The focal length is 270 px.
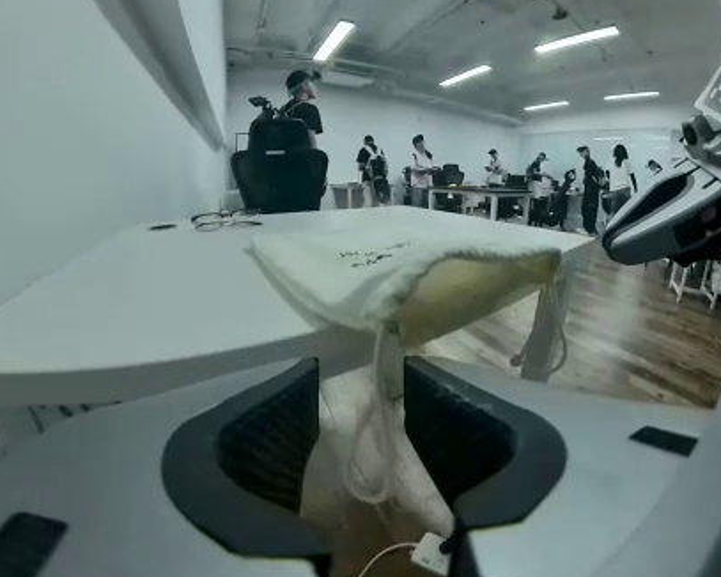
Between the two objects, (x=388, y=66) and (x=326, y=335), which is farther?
(x=388, y=66)

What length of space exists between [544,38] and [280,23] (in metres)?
4.58

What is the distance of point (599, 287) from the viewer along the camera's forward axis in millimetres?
2060

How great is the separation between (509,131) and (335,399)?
7394 millimetres

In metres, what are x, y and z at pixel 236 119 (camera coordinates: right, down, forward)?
(-2.345, -3.040, 4.048)

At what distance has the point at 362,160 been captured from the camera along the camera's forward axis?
436.6 cm

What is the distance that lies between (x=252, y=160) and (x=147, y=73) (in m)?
0.65

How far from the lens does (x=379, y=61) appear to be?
4.03m

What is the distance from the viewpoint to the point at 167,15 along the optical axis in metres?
0.50

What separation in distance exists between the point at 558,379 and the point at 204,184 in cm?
332.8

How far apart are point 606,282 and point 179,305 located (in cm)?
323.1

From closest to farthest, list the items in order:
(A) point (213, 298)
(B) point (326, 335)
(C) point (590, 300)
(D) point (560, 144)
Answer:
(B) point (326, 335) < (A) point (213, 298) < (C) point (590, 300) < (D) point (560, 144)

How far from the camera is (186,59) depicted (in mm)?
858

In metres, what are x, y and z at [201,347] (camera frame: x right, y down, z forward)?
(-0.092, 0.038, 0.146)

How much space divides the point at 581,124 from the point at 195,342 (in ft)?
25.02

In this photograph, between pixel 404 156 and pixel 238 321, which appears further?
pixel 404 156

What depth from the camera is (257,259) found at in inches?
11.97

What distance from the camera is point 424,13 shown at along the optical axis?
101.78 inches

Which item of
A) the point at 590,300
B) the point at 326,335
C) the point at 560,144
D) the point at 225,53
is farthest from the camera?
the point at 560,144

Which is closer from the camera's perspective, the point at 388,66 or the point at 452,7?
the point at 452,7

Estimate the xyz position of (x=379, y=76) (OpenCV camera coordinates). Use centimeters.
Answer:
(39.8, -422.7, 432.1)

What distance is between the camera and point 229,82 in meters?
3.67

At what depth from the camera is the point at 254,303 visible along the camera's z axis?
0.20m
